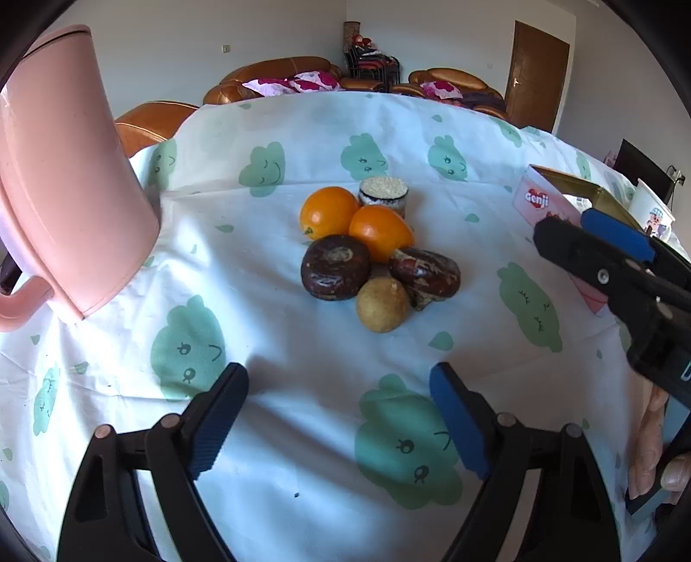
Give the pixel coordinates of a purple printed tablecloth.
not in frame

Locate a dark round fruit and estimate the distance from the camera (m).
x=336, y=267, 0.131 m

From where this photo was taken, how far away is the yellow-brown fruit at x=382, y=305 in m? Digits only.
0.117

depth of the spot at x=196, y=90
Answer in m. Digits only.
1.558

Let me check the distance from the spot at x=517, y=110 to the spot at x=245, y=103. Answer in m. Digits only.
4.557

